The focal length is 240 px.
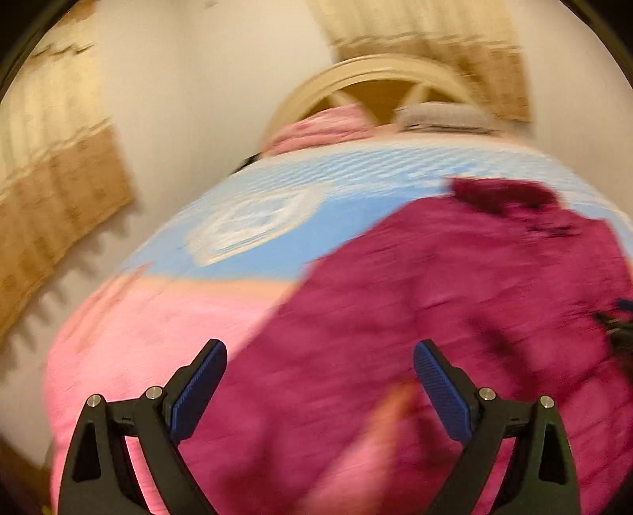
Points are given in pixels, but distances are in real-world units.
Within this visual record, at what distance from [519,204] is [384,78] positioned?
1419 millimetres

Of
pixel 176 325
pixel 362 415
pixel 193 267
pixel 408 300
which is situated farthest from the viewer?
pixel 193 267

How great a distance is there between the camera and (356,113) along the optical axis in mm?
1275

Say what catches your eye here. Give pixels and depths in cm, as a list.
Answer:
- pink bedspread (150, 337): 27.1 cm
- jacket (454, 317): 17.1 cm

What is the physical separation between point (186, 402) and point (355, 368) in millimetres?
141

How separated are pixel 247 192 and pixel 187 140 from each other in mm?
1449

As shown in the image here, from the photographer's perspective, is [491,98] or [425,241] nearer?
[425,241]

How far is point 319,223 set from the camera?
16.42 inches

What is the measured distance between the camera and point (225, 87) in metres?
1.463

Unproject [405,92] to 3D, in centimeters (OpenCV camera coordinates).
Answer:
(56.4, -117.3, 118.4)

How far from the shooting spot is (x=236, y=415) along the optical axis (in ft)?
0.540

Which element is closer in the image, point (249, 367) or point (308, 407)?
point (308, 407)

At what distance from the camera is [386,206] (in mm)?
417

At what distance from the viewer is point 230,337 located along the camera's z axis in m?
0.253

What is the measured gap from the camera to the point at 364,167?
25.84 inches

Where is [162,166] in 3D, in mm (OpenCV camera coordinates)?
(-1134, -774, 1374)

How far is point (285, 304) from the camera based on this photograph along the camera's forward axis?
10.24 inches

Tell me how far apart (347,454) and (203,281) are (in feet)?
1.065
